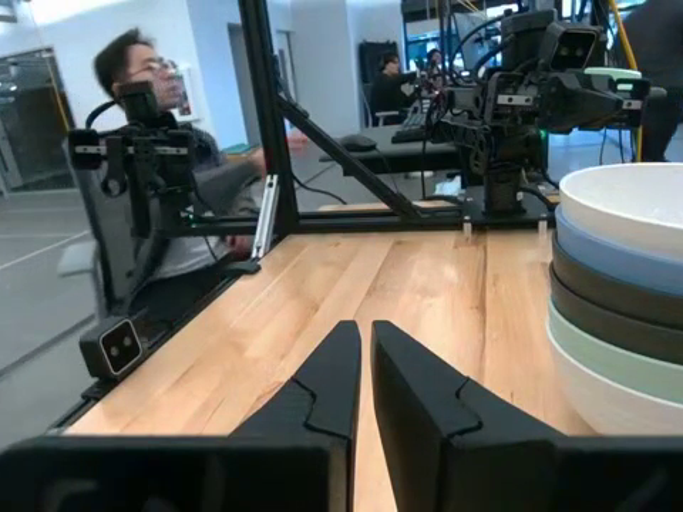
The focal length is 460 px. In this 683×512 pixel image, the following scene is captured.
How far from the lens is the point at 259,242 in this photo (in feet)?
2.412

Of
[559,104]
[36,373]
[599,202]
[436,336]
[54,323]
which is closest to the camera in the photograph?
[599,202]

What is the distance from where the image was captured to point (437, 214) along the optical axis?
755 millimetres

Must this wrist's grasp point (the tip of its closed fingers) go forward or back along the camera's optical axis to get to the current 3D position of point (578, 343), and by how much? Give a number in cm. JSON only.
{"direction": "forward", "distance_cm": 17.2}

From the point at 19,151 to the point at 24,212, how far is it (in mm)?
657

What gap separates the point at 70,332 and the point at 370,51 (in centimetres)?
412.6

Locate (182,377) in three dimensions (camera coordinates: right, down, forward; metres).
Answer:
(-0.150, 0.115, 0.428)

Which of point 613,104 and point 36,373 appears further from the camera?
point 36,373

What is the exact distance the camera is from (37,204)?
5081mm

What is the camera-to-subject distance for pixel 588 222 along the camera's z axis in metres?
0.258

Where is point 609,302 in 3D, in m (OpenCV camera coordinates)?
(0.148, 0.026, 0.259)

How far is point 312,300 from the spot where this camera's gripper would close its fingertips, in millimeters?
450

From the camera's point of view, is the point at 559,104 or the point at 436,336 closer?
the point at 436,336

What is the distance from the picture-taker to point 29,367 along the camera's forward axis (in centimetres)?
214.2

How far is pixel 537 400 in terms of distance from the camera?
350mm

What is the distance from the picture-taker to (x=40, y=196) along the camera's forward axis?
5.128 m

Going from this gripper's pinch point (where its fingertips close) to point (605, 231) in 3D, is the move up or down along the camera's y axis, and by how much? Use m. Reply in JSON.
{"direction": "up", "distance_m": 0.033}

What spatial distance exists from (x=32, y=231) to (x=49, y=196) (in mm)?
1003

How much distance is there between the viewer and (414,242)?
706 millimetres

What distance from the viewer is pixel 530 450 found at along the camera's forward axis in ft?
0.148

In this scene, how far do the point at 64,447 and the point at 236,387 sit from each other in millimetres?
391

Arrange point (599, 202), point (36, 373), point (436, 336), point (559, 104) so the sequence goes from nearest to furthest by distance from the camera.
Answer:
point (599, 202) → point (436, 336) → point (559, 104) → point (36, 373)

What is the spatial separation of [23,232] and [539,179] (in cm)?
486.3

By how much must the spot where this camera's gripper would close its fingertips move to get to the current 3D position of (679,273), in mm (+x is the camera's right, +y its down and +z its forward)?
(154, -11, 115)

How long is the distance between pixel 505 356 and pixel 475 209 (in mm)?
375

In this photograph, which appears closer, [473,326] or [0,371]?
[473,326]

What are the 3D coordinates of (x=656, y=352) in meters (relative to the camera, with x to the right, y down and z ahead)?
(0.163, 0.050, 0.242)
